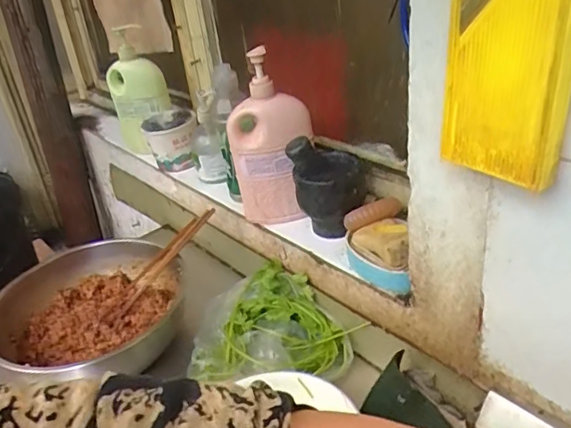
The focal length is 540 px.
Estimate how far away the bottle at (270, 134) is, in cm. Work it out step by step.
Endpoints: (254, 47), (290, 221)
True span ≈ 27.6 cm
Span in the image = sqrt((290 - 254)^2 + (221 - 47)^2) = 178 px
Distance = focal length * true span / span in the image = 540 * 27.6 / 178 = 83.7 cm
